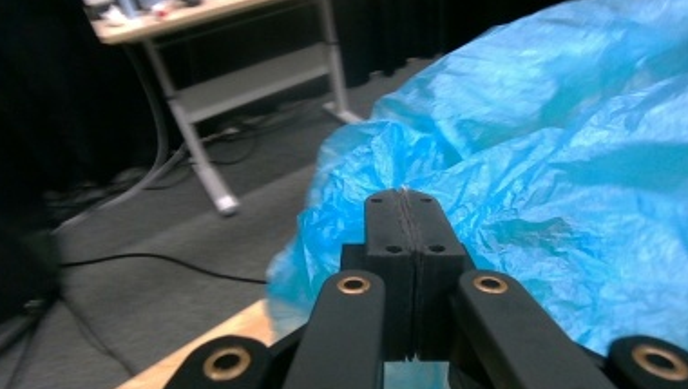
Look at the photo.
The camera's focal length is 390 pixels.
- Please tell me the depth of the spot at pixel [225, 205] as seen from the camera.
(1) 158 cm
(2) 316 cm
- 1
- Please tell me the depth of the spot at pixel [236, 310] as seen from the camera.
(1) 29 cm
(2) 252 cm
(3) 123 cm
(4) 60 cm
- 3
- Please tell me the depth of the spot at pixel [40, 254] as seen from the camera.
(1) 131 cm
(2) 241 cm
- 1
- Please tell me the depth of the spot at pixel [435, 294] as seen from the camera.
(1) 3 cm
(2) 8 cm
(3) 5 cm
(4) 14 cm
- 2
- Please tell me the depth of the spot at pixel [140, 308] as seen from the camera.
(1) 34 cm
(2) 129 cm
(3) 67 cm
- 2
